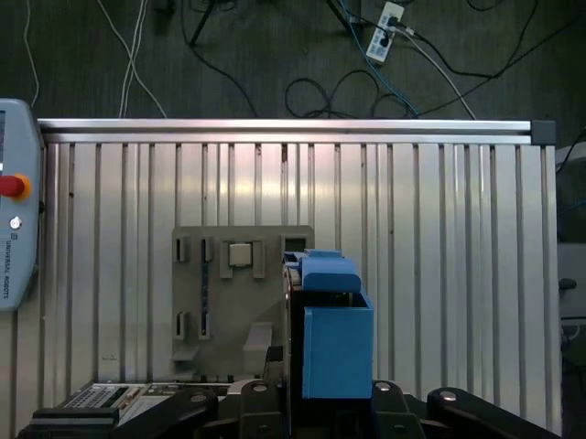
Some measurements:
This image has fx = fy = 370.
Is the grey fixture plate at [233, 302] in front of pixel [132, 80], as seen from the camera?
yep
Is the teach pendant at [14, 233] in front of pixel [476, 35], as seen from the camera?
yep
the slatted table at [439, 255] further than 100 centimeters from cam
nope
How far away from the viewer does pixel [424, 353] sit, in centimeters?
54.1 centimeters from the camera.
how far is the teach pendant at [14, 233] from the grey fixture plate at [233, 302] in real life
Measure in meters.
Just about 0.316 meters.
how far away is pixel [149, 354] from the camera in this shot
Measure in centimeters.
Approximately 53.4 centimeters.
